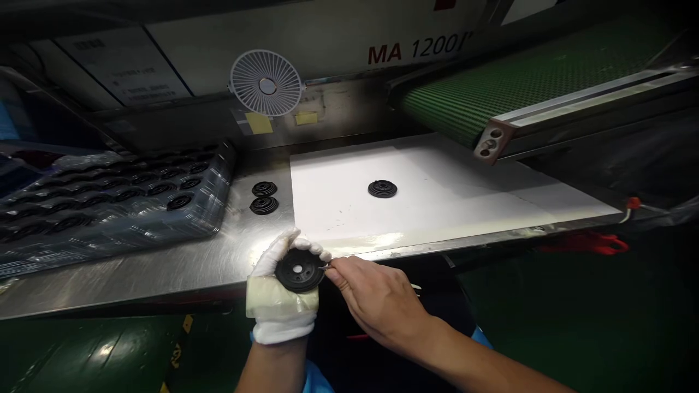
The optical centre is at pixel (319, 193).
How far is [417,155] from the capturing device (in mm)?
496

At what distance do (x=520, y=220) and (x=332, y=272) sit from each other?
35.8 cm

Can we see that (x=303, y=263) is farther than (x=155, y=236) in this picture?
No

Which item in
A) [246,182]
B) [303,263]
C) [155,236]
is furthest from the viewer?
[246,182]

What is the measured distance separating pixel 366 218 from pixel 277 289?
8.77 inches

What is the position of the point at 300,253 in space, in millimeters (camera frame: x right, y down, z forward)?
(-26, 108, 234)

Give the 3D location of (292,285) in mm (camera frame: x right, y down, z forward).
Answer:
(-33, 145, 206)

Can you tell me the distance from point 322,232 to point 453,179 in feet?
1.126

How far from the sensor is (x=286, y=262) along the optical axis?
223mm

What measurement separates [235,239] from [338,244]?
204mm

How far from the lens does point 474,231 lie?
29.5 cm

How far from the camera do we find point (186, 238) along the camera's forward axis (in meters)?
0.347

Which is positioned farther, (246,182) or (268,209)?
(246,182)

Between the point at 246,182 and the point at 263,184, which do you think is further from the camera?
the point at 246,182

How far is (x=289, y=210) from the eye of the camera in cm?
38.4

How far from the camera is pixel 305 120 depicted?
0.575 meters

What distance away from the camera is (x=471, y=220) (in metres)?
0.311

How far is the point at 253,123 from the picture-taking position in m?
0.559

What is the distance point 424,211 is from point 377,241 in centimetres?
12.7

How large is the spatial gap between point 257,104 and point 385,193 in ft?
1.300

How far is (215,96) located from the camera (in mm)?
539

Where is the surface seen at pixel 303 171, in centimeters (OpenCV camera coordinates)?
(-4.7, -8.6, 49.9)

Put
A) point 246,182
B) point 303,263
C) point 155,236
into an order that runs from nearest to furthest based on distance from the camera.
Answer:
point 303,263
point 155,236
point 246,182
